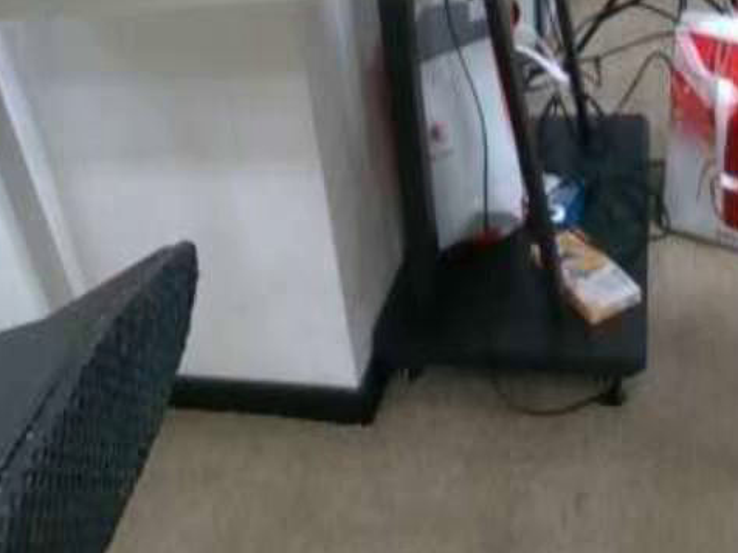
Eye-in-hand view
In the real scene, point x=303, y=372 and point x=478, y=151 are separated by 36.2 cm, point to point.
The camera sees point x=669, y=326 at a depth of 115.7 cm.
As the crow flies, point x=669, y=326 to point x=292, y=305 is 58.7 cm.
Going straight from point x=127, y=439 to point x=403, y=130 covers 96.9 cm.
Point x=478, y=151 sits 113.4 cm from the camera.
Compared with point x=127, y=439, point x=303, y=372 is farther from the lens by 103.7 cm.
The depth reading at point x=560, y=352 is 104.7 cm.
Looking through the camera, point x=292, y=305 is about 108.8 cm away.
